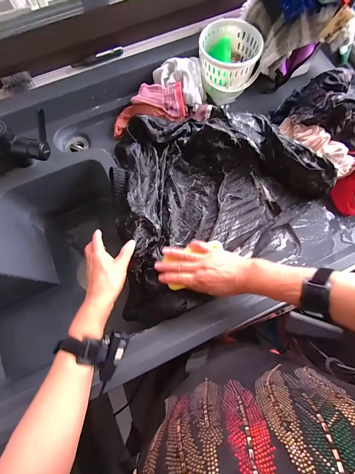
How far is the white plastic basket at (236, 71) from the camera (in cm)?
55.1
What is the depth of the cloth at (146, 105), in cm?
55.9
